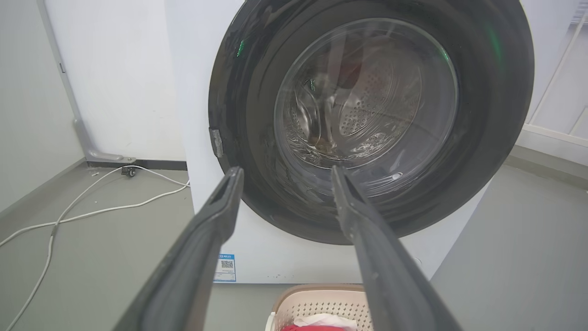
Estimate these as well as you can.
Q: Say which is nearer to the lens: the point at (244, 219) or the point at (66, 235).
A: The point at (244, 219).
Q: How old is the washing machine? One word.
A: Unknown
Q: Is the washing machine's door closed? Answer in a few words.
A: Yes, it's closed.
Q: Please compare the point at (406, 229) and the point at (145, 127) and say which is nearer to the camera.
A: The point at (406, 229).
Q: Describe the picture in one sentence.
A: A gripper points toward a white front-loading washing machine with a dark round door, with a basket holding red and white fabric below it and white cables on the grey floor to the left.
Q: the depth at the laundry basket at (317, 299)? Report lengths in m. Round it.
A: 0.49m.
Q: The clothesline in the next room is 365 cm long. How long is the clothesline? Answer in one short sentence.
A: The clothesline is 365 cm long.
